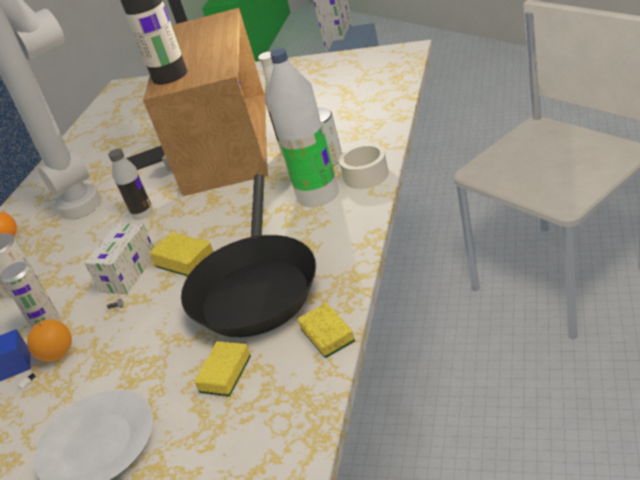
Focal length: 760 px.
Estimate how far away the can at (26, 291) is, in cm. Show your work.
Actual span ≈ 11.2 cm
Endpoints: (11, 265), (43, 319)
Span in pixels = √((43 − 11)² + (319 − 265)²) = 63 px
Depth = focal length × actual span ÷ span in pixels = 760 × 11.2 ÷ 63 = 135.1 cm
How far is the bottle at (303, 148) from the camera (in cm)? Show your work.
Actual span ≈ 31.4 cm
Endpoints: (277, 49), (319, 205)
Span in pixels = √((319 − 277)² + (205 − 49)²) = 162 px
Depth = focal length × actual span ÷ span in pixels = 760 × 31.4 ÷ 162 = 147.3 cm
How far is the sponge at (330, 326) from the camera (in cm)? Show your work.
Actual span ≈ 6.0 cm
Endpoints: (312, 342), (340, 318)
Span in pixels = √((340 − 312)² + (342 − 318)²) = 37 px
Depth = focal length × actual span ÷ span in pixels = 760 × 6.0 ÷ 37 = 123.2 cm
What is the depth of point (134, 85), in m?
2.214
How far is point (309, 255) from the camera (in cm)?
132.2
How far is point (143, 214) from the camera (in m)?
1.614
